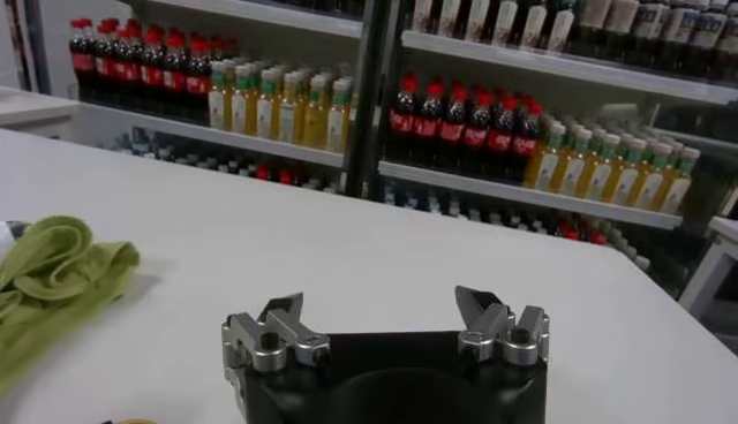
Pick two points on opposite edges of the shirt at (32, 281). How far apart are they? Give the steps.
Real span ~ 7.7 cm
Opposite edges: (8, 252), (73, 329)
Span in the image = sqrt((73 - 8)**2 + (329 - 252)**2) = 101 px
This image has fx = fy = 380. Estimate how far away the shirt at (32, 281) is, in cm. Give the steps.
Depth = focal length * real span / span in the image = 380 * 7.7 / 101 = 29.0 cm
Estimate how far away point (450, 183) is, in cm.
110.2
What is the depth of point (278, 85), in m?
1.113
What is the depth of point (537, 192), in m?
1.083
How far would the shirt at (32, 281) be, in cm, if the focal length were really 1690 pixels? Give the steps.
Depth = focal length * real span / span in the image = 1690 * 7.7 / 101 = 128.8 cm
